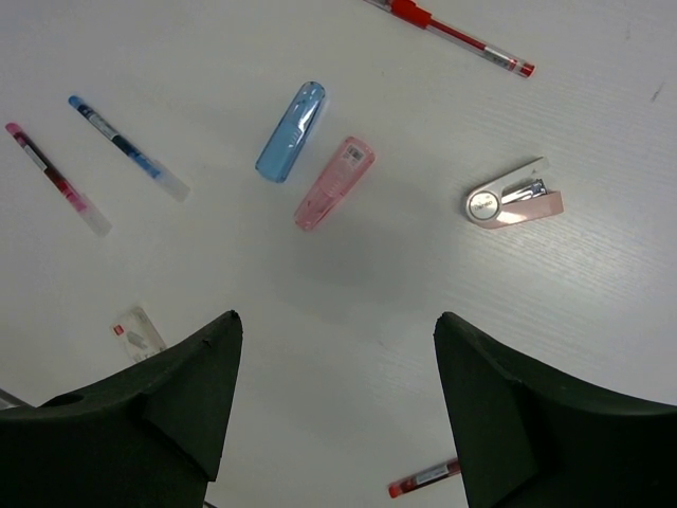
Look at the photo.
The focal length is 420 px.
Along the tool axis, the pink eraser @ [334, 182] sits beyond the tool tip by 18.1 cm.
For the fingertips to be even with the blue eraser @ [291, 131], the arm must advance 21.2 cm.
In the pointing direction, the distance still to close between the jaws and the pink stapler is 14.2 cm.
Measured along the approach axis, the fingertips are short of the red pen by 23.8 cm.
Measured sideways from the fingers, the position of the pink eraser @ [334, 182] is 0.4 cm left.
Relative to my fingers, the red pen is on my right.
